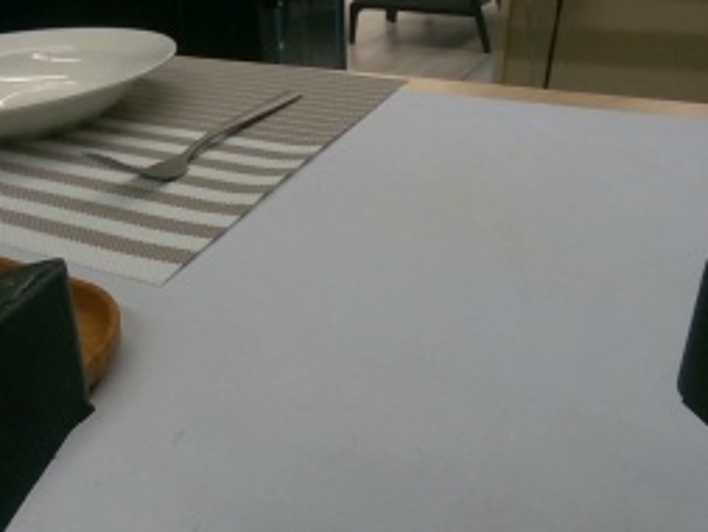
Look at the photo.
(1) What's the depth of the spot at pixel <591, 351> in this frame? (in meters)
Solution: ~0.204m
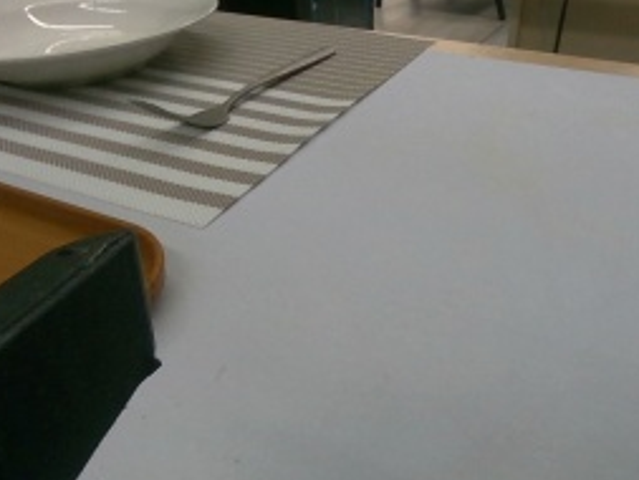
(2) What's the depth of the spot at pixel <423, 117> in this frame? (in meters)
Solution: ~0.326m
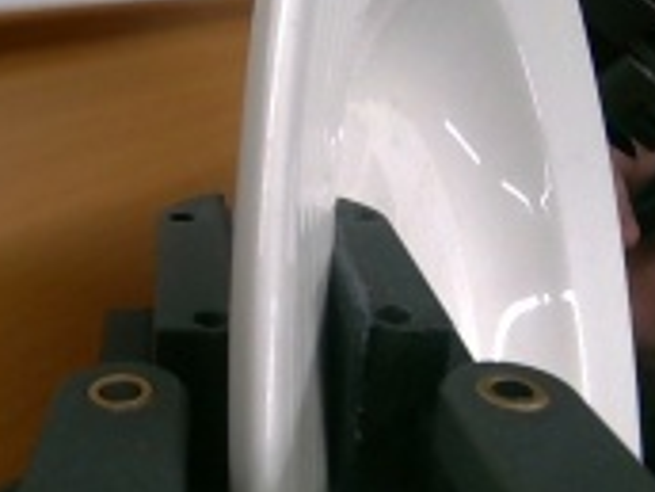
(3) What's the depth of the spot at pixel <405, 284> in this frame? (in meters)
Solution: ~0.091m
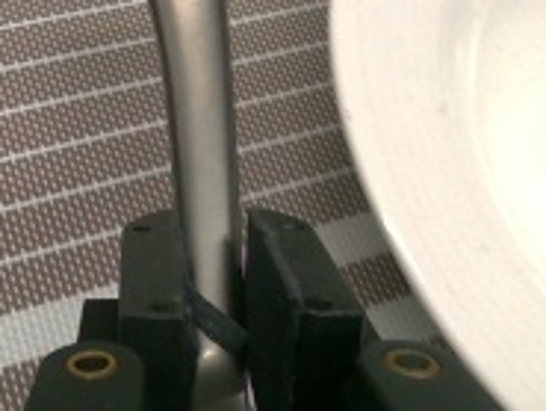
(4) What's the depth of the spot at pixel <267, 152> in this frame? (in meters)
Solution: ~0.168m
